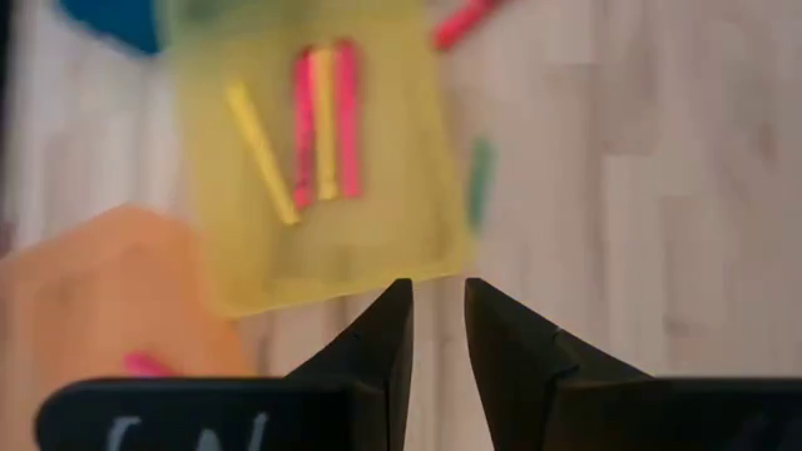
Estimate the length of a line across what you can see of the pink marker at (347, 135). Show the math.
Physical size: about 13.3 cm
Endpoints: (345, 40), (349, 195)
Size in the image = sqrt((349 - 345)^2 + (195 - 40)^2) = 155 px
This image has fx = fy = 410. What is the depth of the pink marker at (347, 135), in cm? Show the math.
Depth = focal length * physical size / size in the image = 410 * 13.3 / 155 = 35.2 cm
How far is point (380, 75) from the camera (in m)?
0.349
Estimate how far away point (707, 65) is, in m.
0.339
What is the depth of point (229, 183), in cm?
34.6
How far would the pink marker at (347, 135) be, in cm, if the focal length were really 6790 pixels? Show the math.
Depth = focal length * physical size / size in the image = 6790 * 13.3 / 155 = 582.6 cm
